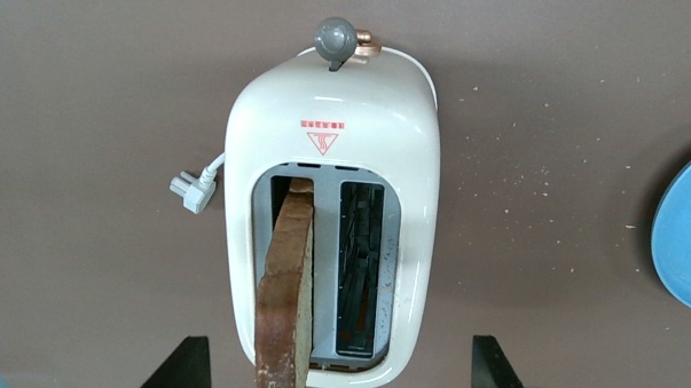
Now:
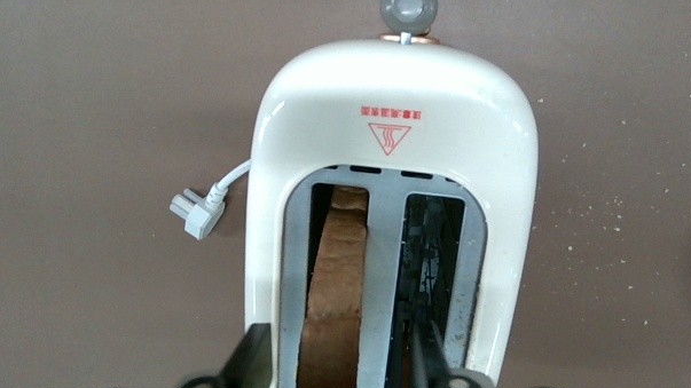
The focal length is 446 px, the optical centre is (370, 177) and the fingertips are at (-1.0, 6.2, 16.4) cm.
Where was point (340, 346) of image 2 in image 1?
[284, 291]
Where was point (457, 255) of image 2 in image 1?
[382, 225]
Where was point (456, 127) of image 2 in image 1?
[371, 133]
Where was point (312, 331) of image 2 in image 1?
[265, 282]
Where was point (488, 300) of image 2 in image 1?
[405, 258]
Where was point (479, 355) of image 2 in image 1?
[402, 297]
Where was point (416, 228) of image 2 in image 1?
[363, 202]
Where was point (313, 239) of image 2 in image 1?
[275, 216]
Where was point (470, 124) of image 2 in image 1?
[381, 131]
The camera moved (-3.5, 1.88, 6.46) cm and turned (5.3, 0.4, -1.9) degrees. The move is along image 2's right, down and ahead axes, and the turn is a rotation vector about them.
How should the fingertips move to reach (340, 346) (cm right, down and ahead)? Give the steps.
In image 1: (284, 291)
Lens distortion: small
Without the rotation = (284, 291) rotated by (-5.3, -0.4, 1.9) degrees = (274, 333)
Disparity in x = 274 - 340 = -66 px
Pixels from centre = 274 - 370 = -96 px
Depth = (focal length * move right - pixels from centre * move ahead) / disparity = (446 * (-3.5) - (-96) * 6.46) / (-66) = (-1561 - (-620.16)) / (-66) = -940.84 / (-66) = 14.3 cm
Right of the camera = (x - centre x) * depth / focal length = (340 - 370) * 14.3 / 446 = -1.0 cm
Down from the camera = (y - centre y) * depth / focal length = (346 - 177) * 14.3 / 446 = 5.4 cm
Offset = (right, down, depth) - fingertips = (-1.0, 5.4, 14.3) - (-1.0, 6.2, 16.4) = (0.0, -0.8, -2.1) cm
Between the fingers? maybe
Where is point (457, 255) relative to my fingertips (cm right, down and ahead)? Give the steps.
In image 1: (382, 225)
Lens distortion: small
Without the rotation = (382, 225) rotated by (-5.3, -0.4, 1.9) degrees = (377, 268)
Disparity in x = 377 - 457 = -80 px
Pixels from centre = 377 - 370 = 7 px
Depth = (focal length * move right - pixels from centre * move ahead) / disparity = (446 * (-3.5) - 7 * 6.46) / (-80) = (-1561 - 45.22) / (-80) = -1606.22 / (-80) = 20.1 cm
Right of the camera = (x - centre x) * depth / focal length = (457 - 370) * 20.1 / 446 = 3.9 cm
Down from the camera = (y - centre y) * depth / focal length = (255 - 177) * 20.1 / 446 = 3.5 cm
Offset = (right, down, depth) - fingertips = (3.9, 3.5, 20.1) - (-1.0, 6.2, 16.4) = (4.9, -2.7, 3.7) cm
Between the fingers? no
